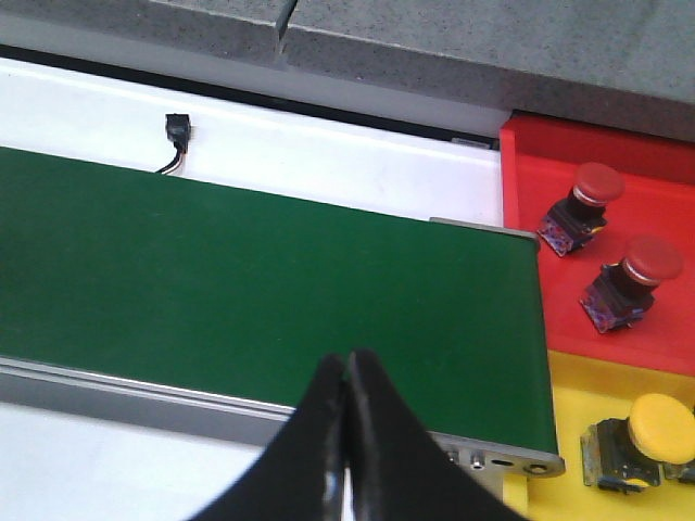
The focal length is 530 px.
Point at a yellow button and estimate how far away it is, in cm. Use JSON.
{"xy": [662, 423], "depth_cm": 29.1}
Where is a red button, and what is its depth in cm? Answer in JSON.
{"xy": [597, 179], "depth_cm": 40.6}
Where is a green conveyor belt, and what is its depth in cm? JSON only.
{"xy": [141, 276], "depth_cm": 32.5}
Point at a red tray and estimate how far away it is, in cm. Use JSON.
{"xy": [544, 149], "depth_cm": 52.1}
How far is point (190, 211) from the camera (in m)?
0.36
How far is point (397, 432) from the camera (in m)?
0.08
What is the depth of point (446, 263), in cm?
35.5
